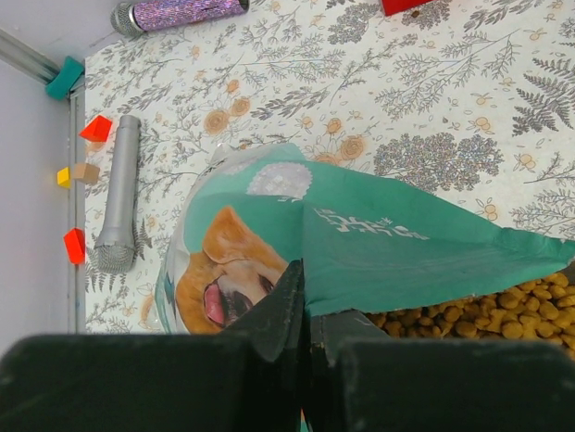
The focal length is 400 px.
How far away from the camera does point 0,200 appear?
606 millimetres

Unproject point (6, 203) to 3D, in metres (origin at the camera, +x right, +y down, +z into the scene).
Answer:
(-0.416, -0.018, 0.612)

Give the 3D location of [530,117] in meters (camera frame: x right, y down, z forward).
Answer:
(0.246, -0.100, 0.387)

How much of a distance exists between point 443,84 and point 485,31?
76mm

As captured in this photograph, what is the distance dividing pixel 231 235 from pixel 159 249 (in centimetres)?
39.6

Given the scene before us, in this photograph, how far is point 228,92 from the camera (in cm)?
56.6

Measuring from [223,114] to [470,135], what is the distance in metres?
0.32

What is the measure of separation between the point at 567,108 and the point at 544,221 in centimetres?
11.7

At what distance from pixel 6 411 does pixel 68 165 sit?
80.8 centimetres

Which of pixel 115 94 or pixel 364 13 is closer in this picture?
pixel 364 13

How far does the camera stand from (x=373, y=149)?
1.476 feet

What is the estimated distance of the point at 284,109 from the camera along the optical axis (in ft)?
1.69

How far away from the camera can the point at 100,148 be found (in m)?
0.65

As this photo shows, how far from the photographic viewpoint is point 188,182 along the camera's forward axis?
1.806ft

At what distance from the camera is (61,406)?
31mm

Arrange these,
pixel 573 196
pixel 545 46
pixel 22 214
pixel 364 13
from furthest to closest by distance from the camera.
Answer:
pixel 22 214, pixel 364 13, pixel 545 46, pixel 573 196

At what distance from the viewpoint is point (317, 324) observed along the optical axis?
0.09m

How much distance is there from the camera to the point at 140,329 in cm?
52.0

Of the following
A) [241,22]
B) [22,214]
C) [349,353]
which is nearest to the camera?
[349,353]

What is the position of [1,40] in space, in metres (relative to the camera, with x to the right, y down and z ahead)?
(-0.462, -0.284, 0.672)

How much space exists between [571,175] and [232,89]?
42.5cm

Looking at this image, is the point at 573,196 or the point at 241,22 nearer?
the point at 573,196

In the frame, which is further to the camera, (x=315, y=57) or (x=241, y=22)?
(x=241, y=22)
